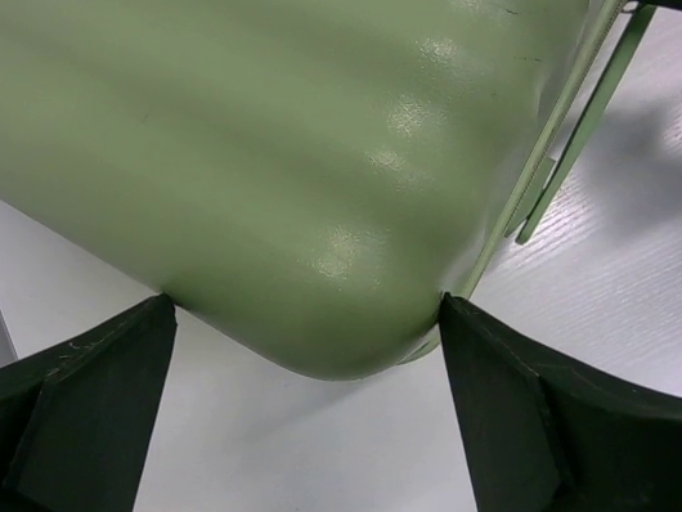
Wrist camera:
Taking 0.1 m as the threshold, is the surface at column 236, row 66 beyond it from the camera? Yes.
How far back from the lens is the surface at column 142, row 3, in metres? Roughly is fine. 0.14 m.
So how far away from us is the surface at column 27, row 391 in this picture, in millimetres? 78 mm.
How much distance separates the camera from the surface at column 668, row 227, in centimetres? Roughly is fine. 32 cm.
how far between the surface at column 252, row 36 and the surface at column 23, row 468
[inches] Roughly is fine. 4 in.
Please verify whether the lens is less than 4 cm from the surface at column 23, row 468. No.
